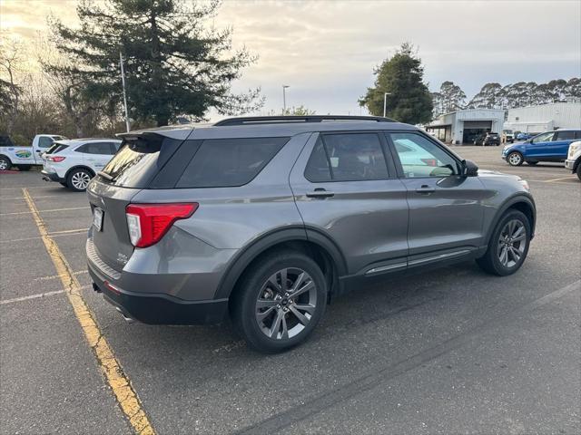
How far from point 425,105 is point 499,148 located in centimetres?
969

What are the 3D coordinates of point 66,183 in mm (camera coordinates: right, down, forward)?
(-6921, -1053, 12211)

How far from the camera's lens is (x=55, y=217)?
846cm

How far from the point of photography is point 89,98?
21062 mm

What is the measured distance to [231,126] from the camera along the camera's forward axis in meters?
2.97

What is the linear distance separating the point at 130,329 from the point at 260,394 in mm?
1470

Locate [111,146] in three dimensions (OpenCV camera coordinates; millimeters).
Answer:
(-5722, -2274, 12602)

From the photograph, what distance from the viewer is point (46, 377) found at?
107 inches

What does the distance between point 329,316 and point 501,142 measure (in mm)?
61872

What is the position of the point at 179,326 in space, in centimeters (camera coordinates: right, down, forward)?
(-98, 97, 350)

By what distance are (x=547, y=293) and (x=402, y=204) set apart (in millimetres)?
1991

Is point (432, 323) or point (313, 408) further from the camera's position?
point (432, 323)

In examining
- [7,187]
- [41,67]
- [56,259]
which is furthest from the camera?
[41,67]

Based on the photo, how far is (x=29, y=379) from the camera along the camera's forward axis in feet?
8.87

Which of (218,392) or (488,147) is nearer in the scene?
(218,392)

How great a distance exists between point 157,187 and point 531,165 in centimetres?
2153

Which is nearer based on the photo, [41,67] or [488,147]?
[41,67]

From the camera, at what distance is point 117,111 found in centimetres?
2266

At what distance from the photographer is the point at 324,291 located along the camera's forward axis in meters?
3.16

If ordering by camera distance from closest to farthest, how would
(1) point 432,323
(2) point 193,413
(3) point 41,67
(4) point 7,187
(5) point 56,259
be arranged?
(2) point 193,413 → (1) point 432,323 → (5) point 56,259 → (4) point 7,187 → (3) point 41,67

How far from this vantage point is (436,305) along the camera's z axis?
384 cm

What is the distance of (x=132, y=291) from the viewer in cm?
258

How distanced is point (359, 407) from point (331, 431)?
10.7 inches
